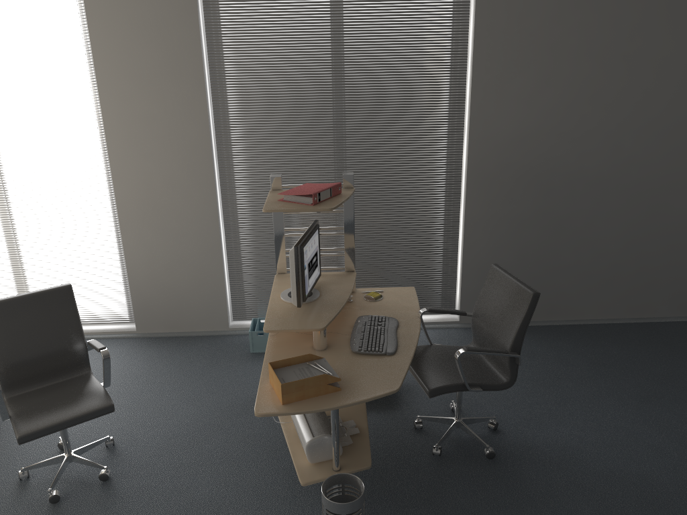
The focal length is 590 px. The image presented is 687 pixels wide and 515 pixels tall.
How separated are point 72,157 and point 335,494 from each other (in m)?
3.40

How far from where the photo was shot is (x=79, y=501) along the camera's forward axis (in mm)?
3317

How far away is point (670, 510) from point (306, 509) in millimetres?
1939

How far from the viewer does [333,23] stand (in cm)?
439

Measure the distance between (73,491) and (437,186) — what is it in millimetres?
3320

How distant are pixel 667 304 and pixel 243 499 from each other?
3971 millimetres

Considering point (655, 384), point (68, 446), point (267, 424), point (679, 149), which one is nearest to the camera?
point (68, 446)

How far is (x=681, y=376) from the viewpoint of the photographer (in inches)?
172

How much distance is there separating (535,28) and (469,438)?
9.69 ft

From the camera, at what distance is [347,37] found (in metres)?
4.42

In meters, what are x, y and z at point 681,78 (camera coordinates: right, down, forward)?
(2.57, -1.36, 4.52)

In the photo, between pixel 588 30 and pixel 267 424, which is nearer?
pixel 267 424

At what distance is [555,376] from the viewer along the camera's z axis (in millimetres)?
4413

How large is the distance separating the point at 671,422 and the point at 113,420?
3.70m

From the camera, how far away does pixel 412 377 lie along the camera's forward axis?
444 cm

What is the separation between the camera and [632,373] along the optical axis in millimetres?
4432

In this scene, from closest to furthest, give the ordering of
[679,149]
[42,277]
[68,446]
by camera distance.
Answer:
[68,446], [679,149], [42,277]

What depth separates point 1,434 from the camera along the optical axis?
3898 mm

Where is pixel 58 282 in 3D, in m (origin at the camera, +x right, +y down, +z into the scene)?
(-2.42, 0.21, 5.06)

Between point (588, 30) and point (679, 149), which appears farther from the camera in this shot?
point (679, 149)

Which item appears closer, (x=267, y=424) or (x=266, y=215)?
(x=267, y=424)

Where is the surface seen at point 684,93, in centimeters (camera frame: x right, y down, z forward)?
(261, -126, 455)

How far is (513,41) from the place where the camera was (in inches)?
173
